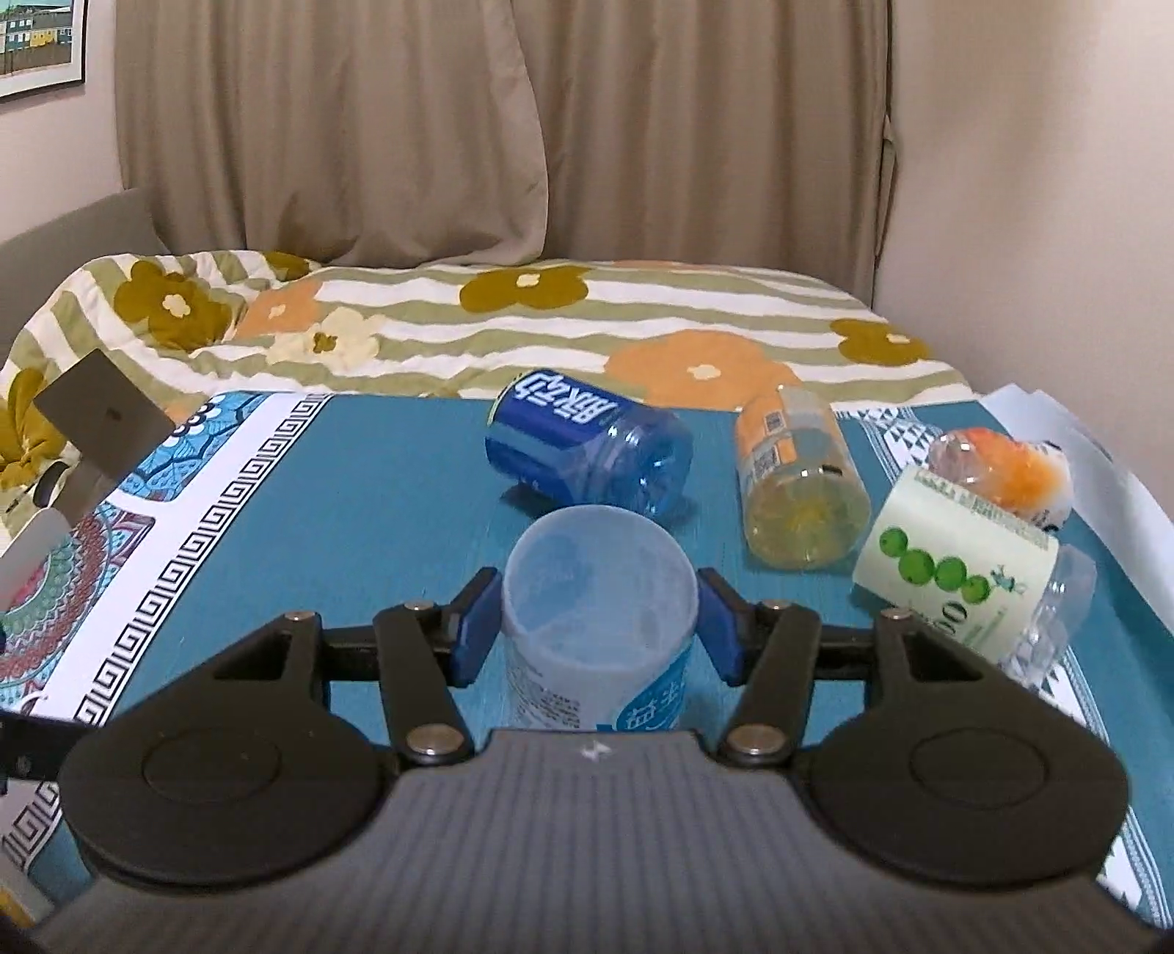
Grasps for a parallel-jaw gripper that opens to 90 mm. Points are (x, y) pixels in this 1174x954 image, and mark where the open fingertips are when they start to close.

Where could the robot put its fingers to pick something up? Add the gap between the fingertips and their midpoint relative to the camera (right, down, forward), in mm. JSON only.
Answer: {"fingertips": [[701, 452], [854, 455]], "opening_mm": 88, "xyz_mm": [100, 0, 279]}

